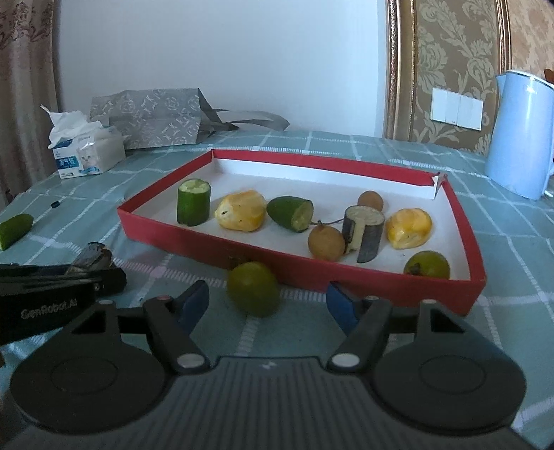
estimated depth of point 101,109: 18 inches.
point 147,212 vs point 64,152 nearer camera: Point 147,212.
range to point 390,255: 8 inches.
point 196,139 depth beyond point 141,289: 12 inches.
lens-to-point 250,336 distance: 6 inches.
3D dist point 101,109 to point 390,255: 25 inches.
